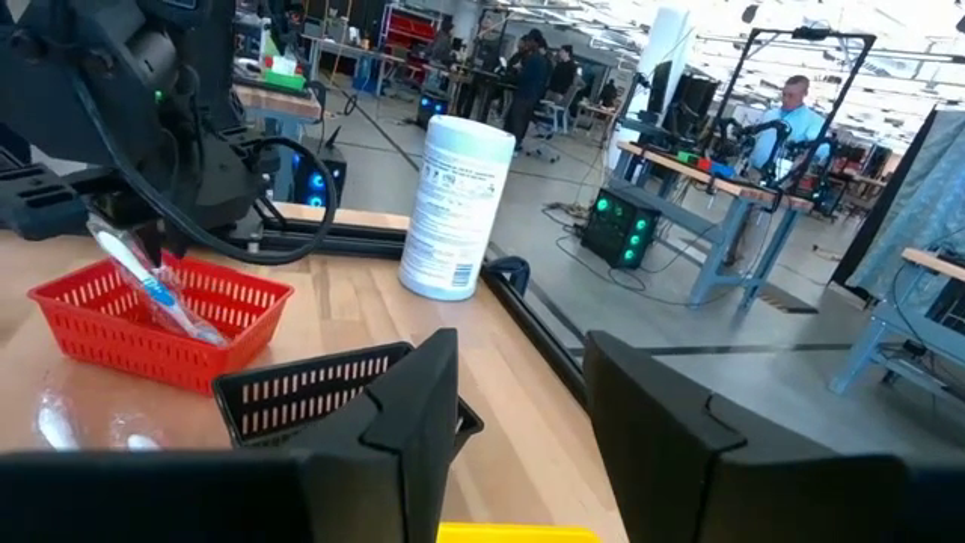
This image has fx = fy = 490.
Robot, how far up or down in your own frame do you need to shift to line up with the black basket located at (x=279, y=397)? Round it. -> Moving 6 inches down aligns it.
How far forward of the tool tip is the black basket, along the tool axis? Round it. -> 8 inches in the pointing direction.
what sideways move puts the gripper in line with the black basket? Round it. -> Looks like 6 inches left.
